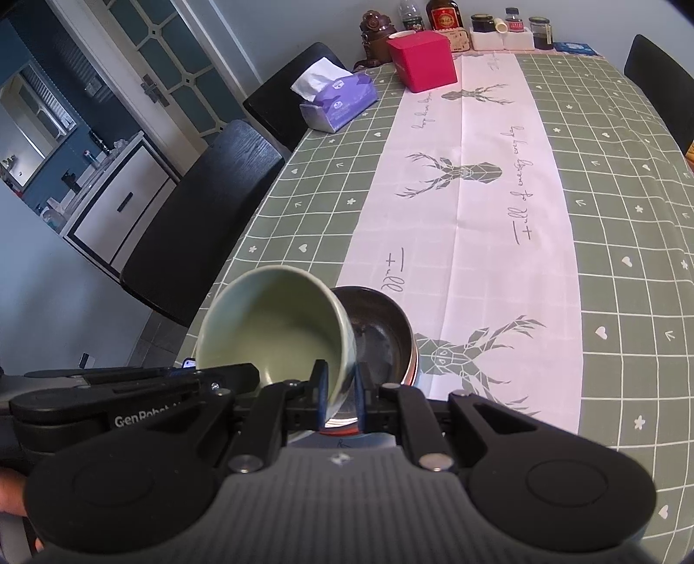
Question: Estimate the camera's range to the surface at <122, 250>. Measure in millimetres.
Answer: It's roughly 1544 mm from the lens.

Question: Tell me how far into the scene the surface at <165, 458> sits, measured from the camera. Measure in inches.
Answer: It's about 2.0 in away.

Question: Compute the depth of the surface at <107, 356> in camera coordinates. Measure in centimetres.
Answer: 144.9 cm or so.

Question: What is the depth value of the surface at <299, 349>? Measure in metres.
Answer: Roughly 0.192 m from the viewpoint.

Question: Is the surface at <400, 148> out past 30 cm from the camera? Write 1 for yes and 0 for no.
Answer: 1

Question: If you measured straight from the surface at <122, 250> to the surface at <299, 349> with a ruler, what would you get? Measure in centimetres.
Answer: Roughly 185.0 cm.

